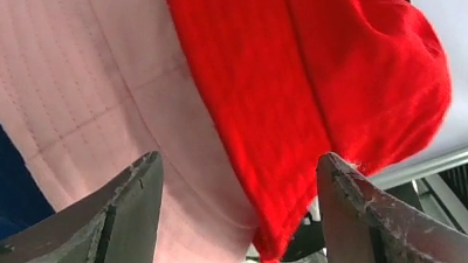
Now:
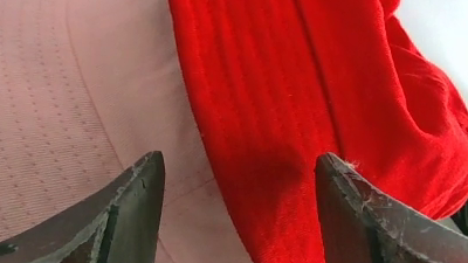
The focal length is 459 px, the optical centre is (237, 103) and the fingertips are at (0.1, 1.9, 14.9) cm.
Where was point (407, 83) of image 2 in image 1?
[368, 3]
